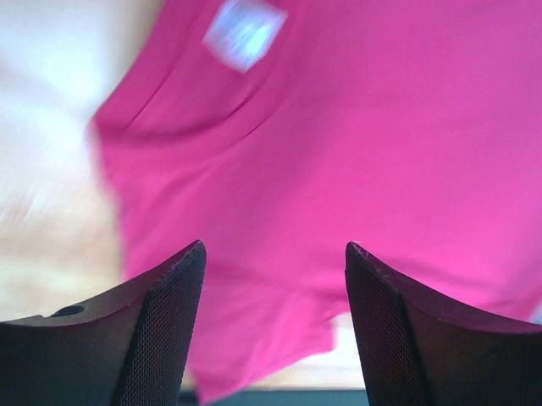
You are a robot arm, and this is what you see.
Q: hmm, the cloth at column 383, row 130... left of my hand or right?
A: right
Q: remaining fingertip advance to the cloth, in centimetres? Number only.
A: 12.8
